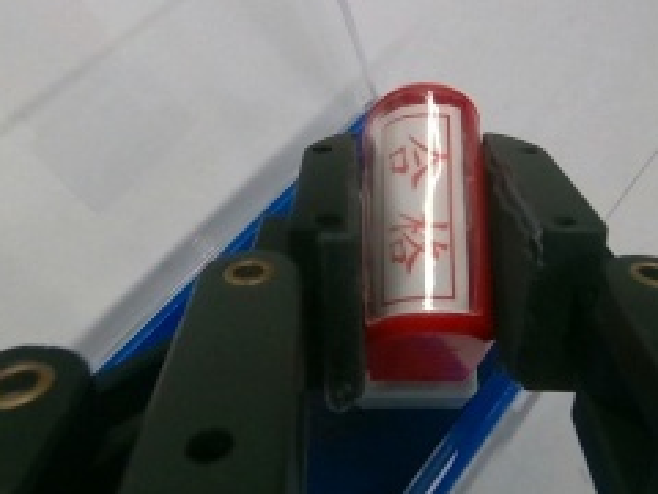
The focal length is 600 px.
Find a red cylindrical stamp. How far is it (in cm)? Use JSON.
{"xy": [423, 229], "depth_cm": 10.0}
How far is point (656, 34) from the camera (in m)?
0.22
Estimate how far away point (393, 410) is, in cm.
14.3
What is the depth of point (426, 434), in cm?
14.1
